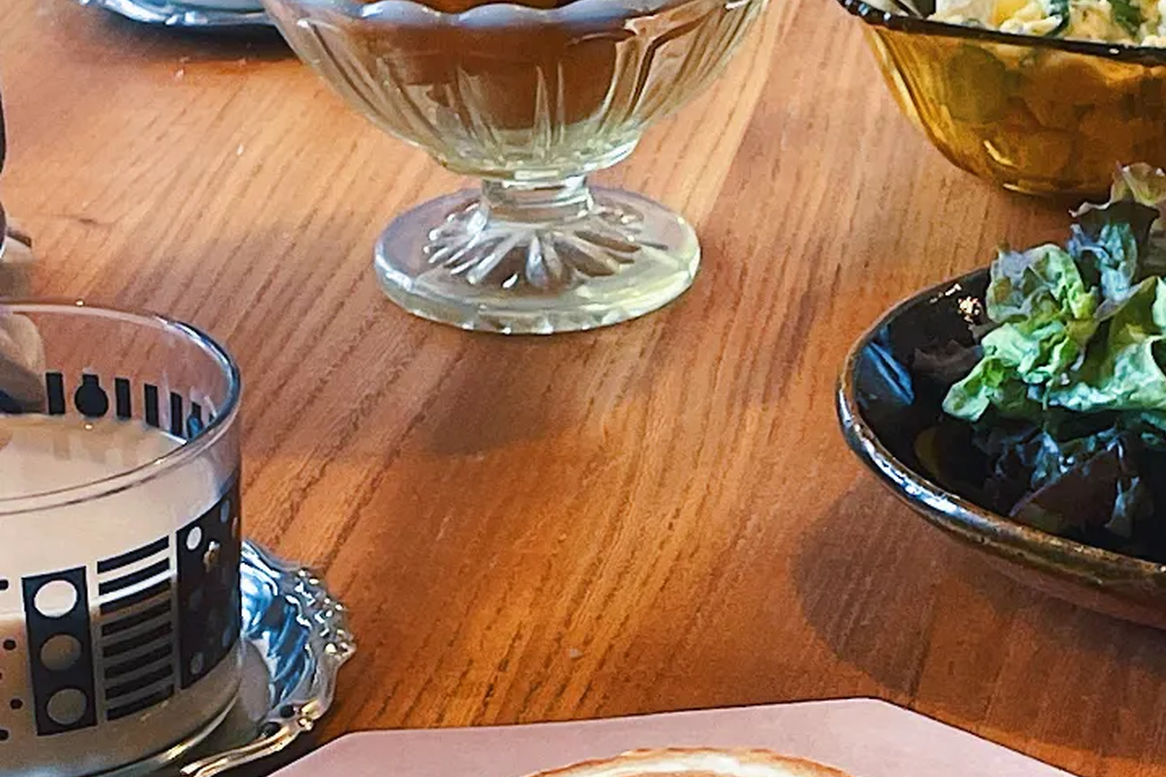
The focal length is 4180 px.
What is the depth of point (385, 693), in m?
0.792
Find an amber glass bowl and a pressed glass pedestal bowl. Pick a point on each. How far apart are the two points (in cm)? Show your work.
Amber glass bowl: pixel (1121, 86), depth ≈ 92.5 cm
Pressed glass pedestal bowl: pixel (522, 122), depth ≈ 89.7 cm
Gap in the image plane ≈ 13.1 cm
Depth gap = 92.5 - 89.7 = 2.8 cm
Total distance = √(gap in the image plane² + depth gap²) = √(13.1² + 2.8²) = 13.4 cm
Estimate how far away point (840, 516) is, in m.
0.849
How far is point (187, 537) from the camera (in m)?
0.755
